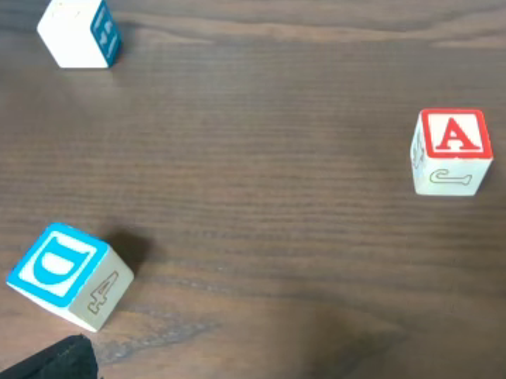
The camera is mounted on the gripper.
1. Which is nearer to us in this shot, the cube at (x=76, y=27) or the block at (x=72, y=276)?
block
2. Edge to edge, how wide is the block at (x=72, y=276), in cm? A rough figure will do.
4
